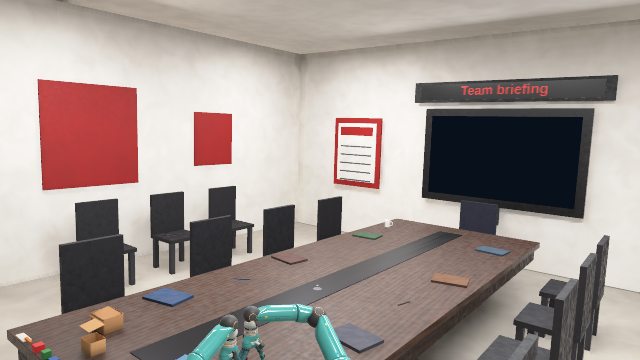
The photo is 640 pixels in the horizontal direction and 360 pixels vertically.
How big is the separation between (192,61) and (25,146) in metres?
2.793

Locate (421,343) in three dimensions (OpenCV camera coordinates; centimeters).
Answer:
(68.5, 110.4, 301.7)

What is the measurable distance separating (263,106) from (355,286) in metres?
5.592

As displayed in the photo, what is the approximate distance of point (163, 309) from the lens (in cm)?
312.9

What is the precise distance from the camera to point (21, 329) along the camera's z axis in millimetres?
2771

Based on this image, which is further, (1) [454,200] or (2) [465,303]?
(1) [454,200]

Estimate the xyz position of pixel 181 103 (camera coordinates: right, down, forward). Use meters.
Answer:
(-2.229, -1.231, 7.192)

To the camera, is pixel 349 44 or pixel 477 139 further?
pixel 349 44

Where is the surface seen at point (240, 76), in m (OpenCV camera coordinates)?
(-1.439, -1.873, 8.089)

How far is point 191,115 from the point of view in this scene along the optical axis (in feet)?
24.149

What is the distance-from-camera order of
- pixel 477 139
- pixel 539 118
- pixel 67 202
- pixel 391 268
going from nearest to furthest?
1. pixel 391 268
2. pixel 67 202
3. pixel 539 118
4. pixel 477 139

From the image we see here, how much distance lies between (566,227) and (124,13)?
695.6 centimetres

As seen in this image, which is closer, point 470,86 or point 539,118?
point 539,118

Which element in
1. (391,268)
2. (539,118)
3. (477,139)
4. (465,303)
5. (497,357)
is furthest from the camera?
(477,139)

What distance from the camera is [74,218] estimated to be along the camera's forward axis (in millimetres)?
6071

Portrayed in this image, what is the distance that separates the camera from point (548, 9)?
5.399m

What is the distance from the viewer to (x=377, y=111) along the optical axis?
824.8 centimetres

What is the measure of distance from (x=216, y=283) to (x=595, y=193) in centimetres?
533.0

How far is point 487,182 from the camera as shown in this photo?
697.4 cm

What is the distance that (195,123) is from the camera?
7.412 meters

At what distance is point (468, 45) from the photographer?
7116 mm

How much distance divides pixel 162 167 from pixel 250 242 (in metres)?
1.823

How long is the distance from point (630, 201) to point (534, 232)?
129.1cm
